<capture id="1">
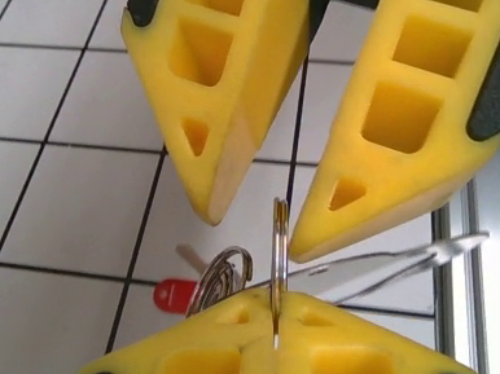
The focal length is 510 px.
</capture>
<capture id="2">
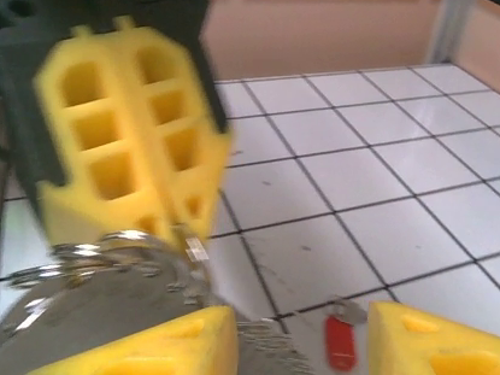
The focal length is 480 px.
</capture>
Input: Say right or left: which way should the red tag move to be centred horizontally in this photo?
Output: left
